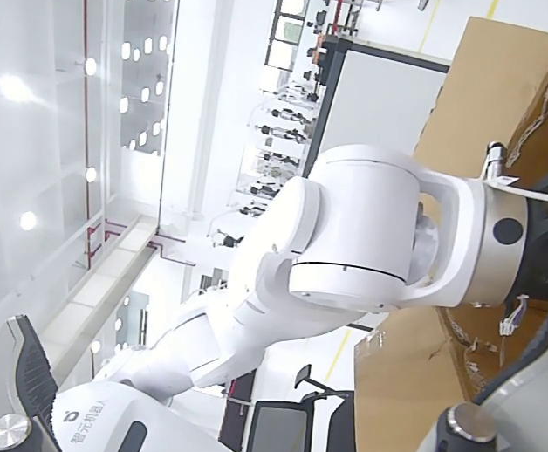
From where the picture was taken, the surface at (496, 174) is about 280mm away.
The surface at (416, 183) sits 276mm from the camera.
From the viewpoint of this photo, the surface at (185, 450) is 488mm away.
